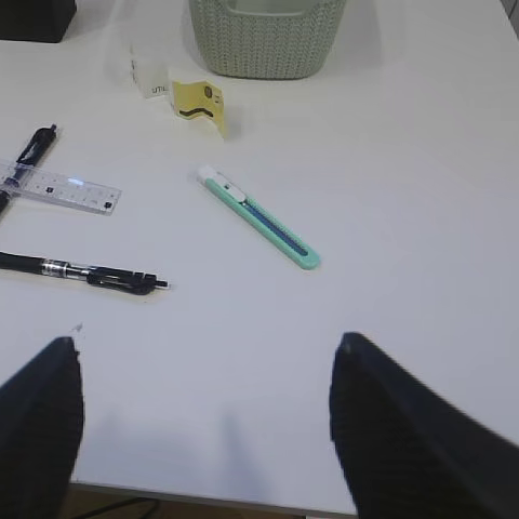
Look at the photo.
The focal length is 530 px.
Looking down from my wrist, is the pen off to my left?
Yes.
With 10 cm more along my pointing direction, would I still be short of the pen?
Yes.
